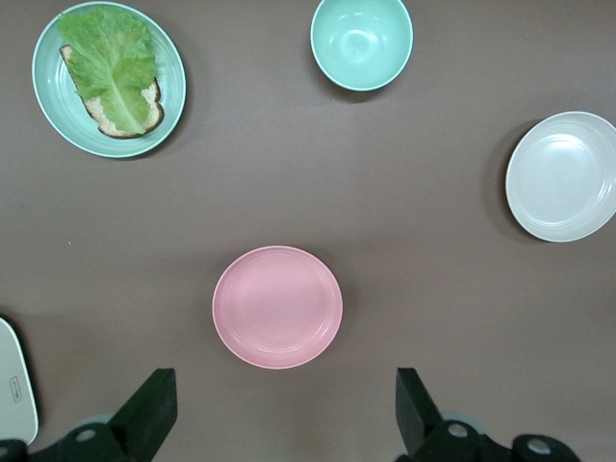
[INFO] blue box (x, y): no blue box visible
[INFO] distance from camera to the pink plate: 59.0 centimetres
